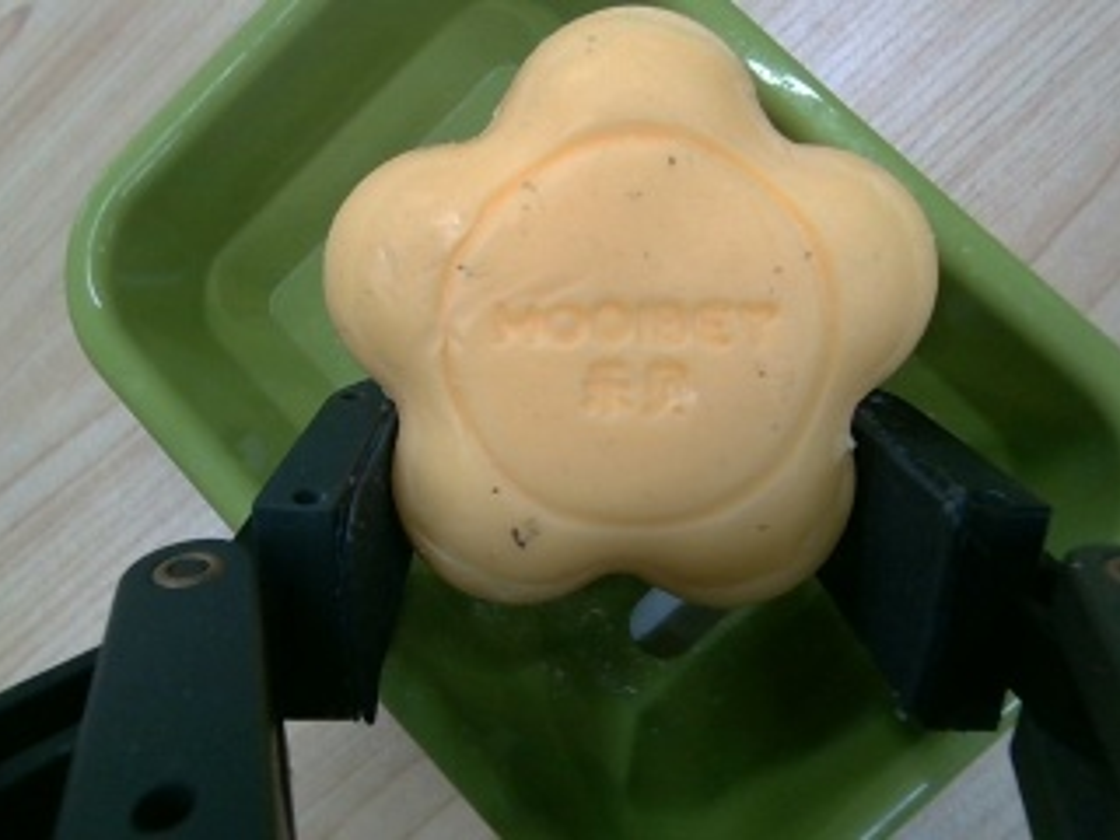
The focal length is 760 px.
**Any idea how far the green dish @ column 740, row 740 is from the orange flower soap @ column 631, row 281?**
~7.4 cm

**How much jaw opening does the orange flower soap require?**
~5.4 cm

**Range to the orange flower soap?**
~6.3 cm

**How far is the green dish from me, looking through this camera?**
~10.6 cm

